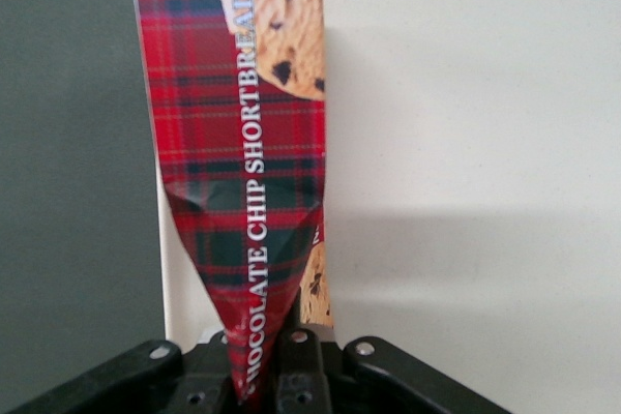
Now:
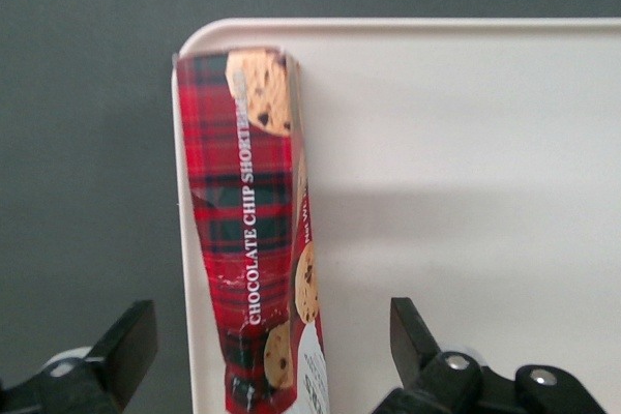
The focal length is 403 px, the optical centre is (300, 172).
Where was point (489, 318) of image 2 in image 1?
[543, 335]
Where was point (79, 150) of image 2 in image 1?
[45, 126]
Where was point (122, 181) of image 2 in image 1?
[96, 163]
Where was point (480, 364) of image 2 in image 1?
on the gripper
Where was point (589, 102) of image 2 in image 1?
out of view
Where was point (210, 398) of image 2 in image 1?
out of view
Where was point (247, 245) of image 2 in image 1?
moved
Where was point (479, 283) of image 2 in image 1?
[530, 291]
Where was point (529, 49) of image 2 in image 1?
[588, 0]
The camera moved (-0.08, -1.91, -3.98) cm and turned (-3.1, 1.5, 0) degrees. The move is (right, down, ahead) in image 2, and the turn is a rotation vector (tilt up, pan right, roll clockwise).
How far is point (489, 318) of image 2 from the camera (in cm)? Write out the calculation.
Match in image 1: (543, 335)
Lens distortion: small
Without the rotation = (543, 335) rotated by (3.1, -1.5, 0) degrees = (524, 308)
Parallax in x = 524 - 489 = 35 px
Pixels from centre = 524 - 300 = 224 px
Depth = (focal length × move right - pixels from centre × move ahead) / parallax = (403 × (-0.08) - 224 × (-3.98)) / 35 = (-32.24 - (-891.52)) / 35 = 859.28 / 35 = 24.6 cm
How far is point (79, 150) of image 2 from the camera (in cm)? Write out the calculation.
Match in image 1: (45, 126)
Lens distortion: small
Without the rotation = (45, 126) rotated by (3.1, -1.5, 0) degrees = (28, 103)
Parallax in x = 28 - 79 = -51 px
Pixels from centre = 28 - 300 = -272 px
Depth = (focal length × move right - pixels from centre × move ahead) / parallax = (403 × (-0.08) - (-272) × (-3.98)) / (-51) = (-32.24 - 1082.56) / (-51) = -1114.8 / (-51) = 21.9 cm
